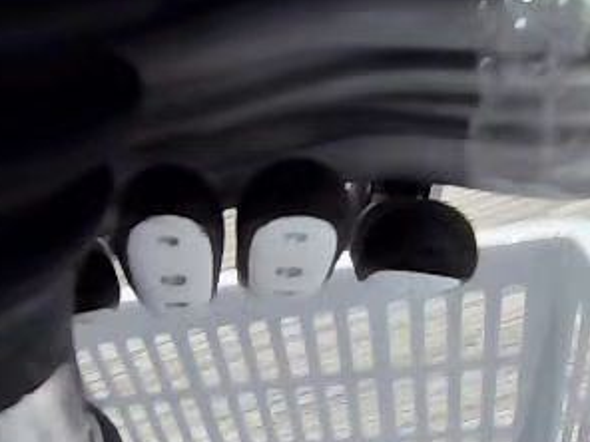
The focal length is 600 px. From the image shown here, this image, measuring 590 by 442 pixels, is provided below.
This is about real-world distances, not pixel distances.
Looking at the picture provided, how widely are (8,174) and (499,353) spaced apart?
26.1 cm

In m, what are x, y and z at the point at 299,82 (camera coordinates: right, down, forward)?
(0.000, -0.018, 0.085)

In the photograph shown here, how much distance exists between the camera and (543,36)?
0.08 m

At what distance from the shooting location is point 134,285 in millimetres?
98

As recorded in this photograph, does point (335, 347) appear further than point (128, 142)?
Yes

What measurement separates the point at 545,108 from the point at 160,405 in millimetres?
243

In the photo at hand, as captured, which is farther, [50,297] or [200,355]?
[200,355]

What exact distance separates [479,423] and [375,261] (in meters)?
0.23

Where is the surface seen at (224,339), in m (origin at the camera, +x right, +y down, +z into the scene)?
(-0.032, 0.054, 0.276)

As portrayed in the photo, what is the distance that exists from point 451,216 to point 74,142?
0.233 feet

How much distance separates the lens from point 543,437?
0.971 feet

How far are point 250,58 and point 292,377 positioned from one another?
9.34 inches

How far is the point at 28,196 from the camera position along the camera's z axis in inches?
2.31

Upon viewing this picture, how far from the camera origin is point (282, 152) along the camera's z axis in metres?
0.09

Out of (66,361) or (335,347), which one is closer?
(66,361)

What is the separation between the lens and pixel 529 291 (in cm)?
27.0

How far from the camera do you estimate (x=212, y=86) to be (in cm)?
8.4

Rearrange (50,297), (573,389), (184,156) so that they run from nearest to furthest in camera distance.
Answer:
(50,297), (184,156), (573,389)

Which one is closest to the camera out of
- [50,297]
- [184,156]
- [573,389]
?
[50,297]

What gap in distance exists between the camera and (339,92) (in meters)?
0.09

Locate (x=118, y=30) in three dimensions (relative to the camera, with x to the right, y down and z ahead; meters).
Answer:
(-0.018, -0.019, 0.063)

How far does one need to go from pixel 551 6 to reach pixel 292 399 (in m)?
0.25

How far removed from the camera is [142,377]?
27.5 cm
